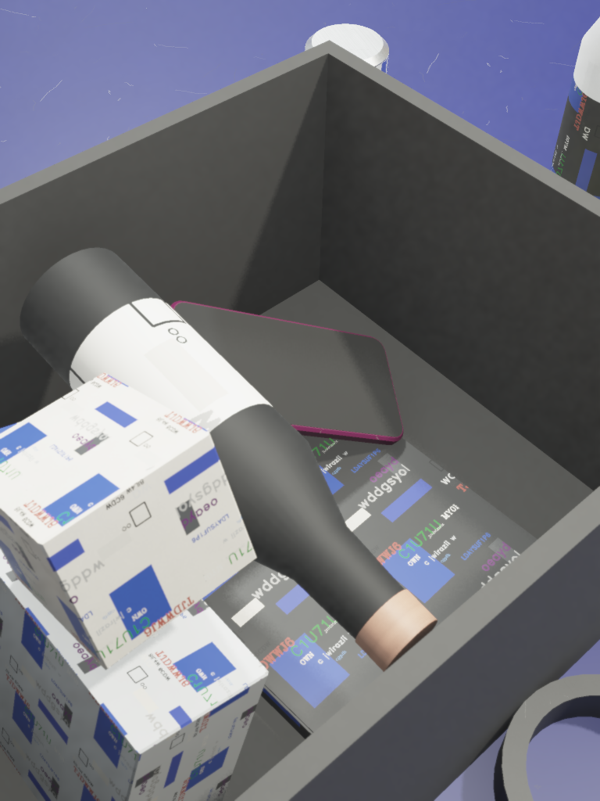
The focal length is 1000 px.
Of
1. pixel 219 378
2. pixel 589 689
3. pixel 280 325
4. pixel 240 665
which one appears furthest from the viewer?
pixel 280 325

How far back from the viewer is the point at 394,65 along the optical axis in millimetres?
859

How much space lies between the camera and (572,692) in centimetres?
46.2

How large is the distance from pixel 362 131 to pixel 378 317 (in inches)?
5.06

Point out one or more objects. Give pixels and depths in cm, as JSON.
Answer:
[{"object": "bottle", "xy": [249, 438], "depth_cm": 41.4}]

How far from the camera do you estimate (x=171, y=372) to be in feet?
1.408

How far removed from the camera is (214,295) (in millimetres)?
607

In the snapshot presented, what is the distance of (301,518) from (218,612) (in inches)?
4.43

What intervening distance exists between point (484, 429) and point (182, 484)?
299mm

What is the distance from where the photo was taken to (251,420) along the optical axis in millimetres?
420

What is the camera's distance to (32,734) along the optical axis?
0.412m

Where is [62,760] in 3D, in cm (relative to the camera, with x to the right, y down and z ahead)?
(-9.5, 14.3, 39.6)

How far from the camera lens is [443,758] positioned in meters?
0.407

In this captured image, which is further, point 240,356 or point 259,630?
point 240,356

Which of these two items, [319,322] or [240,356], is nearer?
[240,356]

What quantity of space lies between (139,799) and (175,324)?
19.9 cm

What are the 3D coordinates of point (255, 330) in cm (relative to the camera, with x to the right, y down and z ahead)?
(-2.4, -3.8, 53.6)

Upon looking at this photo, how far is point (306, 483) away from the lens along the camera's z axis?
414 millimetres
